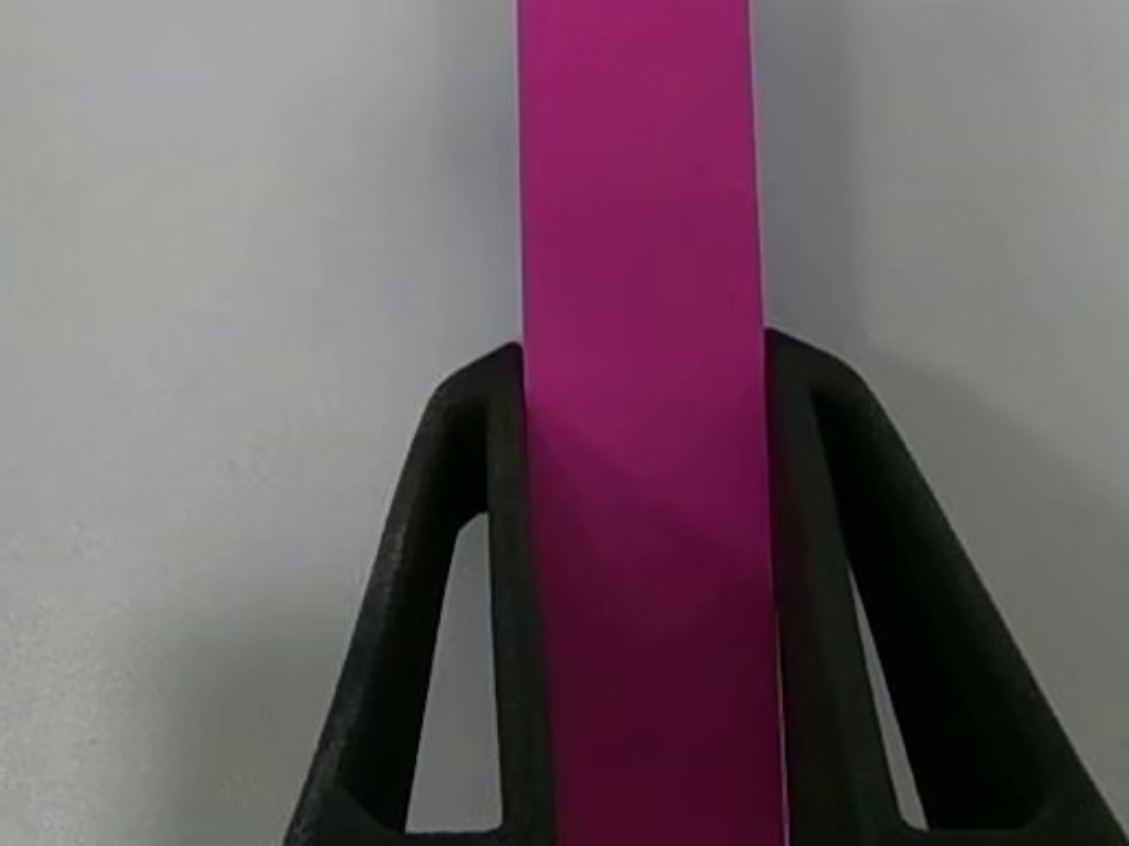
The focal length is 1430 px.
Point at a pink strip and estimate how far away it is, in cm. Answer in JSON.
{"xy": [641, 237], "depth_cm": 11.6}
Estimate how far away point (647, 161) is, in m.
0.116
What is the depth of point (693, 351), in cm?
11.4
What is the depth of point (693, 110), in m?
0.117
